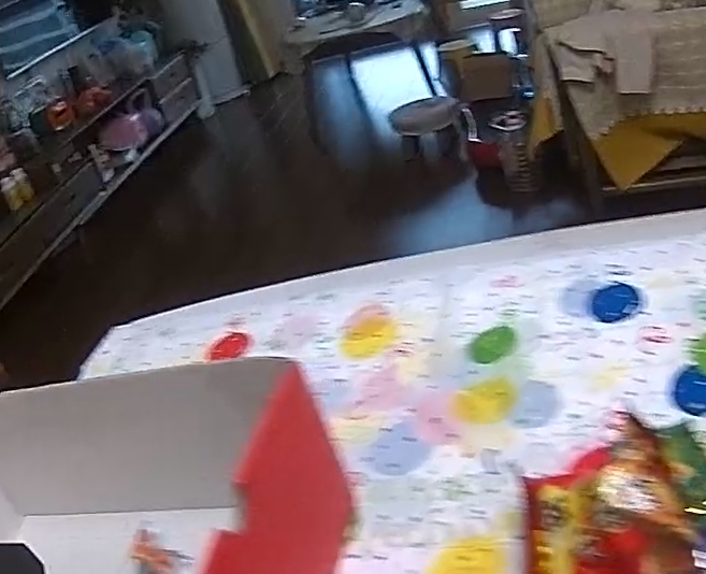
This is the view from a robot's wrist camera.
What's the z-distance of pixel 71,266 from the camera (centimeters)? 320.4 centimeters
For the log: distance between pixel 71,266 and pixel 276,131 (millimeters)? 1261 millimeters
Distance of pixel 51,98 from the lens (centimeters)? 355.0 centimeters
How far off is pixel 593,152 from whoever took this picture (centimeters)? 203.8 centimeters
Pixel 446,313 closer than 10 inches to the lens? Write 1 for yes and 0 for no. 0
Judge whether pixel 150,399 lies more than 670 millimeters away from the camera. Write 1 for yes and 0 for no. 0
